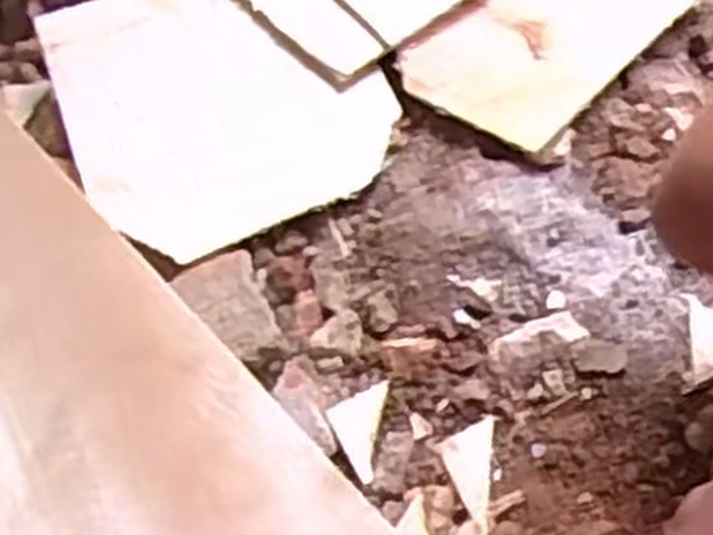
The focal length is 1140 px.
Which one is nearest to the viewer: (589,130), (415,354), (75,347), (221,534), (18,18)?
(221,534)

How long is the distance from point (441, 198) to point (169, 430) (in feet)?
0.852

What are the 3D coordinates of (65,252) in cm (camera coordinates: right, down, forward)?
(-15.5, -0.8, 62.6)

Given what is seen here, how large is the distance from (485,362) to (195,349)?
18.5 cm

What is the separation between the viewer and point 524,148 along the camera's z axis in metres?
0.751

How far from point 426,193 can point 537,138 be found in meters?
0.083

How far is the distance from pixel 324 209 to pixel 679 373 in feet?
0.844

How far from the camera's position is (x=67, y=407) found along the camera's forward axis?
1.936 feet

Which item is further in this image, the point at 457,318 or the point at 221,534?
the point at 457,318

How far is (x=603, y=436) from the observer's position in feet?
2.120

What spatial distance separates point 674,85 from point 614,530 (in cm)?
33.4

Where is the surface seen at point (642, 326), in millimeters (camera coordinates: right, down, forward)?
(174, 36, 680)

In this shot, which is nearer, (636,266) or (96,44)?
(636,266)

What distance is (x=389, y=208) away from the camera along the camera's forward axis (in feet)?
2.480

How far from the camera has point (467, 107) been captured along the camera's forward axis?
2.527ft

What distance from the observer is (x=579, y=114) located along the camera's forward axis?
0.766 metres

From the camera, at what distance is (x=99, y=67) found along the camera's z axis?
0.829 metres

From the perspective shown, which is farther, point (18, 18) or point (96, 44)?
point (18, 18)

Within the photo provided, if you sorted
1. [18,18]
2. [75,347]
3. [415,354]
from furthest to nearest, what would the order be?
[18,18] > [415,354] > [75,347]

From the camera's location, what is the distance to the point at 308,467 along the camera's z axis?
0.547 meters

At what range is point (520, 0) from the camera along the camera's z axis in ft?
2.691

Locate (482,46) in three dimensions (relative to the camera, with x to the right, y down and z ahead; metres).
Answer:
(0.088, -0.155, 0.797)

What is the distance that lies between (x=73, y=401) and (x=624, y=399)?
1.004 feet
